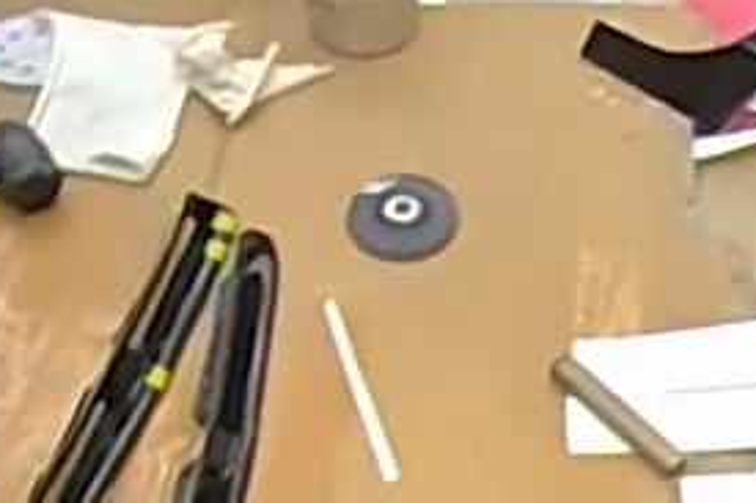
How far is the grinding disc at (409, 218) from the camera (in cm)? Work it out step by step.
Endpoints: (345, 218), (460, 218)
Physical span ≈ 9.6 cm
Span in pixels = 460 - 345 = 115 px
Focal length ≈ 1570 px
Depth = focal length × physical span / span in pixels = 1570 × 9.6 / 115 = 131.1 cm
